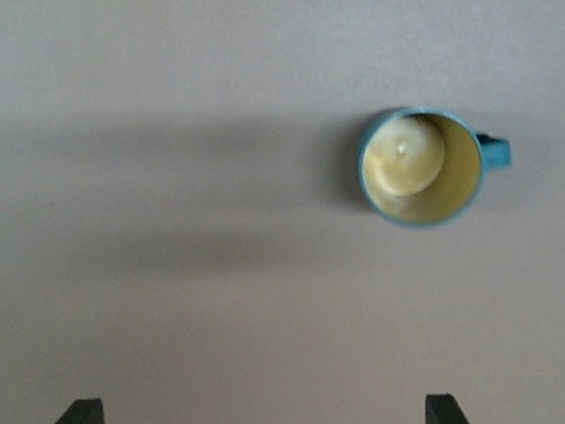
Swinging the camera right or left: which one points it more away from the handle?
Left.
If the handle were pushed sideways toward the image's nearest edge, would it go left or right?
Right.
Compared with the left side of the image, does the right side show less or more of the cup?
More.
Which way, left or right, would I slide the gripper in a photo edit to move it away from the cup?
Left.
